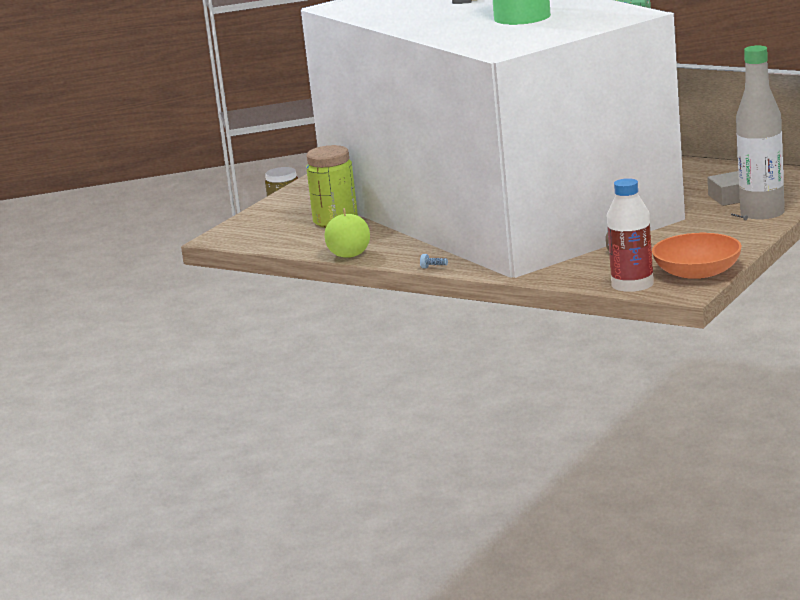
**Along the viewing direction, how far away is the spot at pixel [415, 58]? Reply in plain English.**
It's about 2.81 meters away.

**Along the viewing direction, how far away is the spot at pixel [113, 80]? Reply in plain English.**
It's about 5.37 meters away.

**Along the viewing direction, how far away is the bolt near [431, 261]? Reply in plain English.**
It's about 2.82 meters away.

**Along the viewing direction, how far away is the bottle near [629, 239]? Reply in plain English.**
It's about 2.65 meters away.

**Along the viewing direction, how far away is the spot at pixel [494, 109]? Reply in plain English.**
It's about 2.68 meters away.

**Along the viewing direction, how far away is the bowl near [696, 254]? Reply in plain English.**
It's about 2.75 meters away.

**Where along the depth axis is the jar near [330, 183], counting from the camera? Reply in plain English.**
Close to 2.99 meters.

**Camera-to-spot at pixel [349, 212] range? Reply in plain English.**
Somewhere near 3.01 meters.

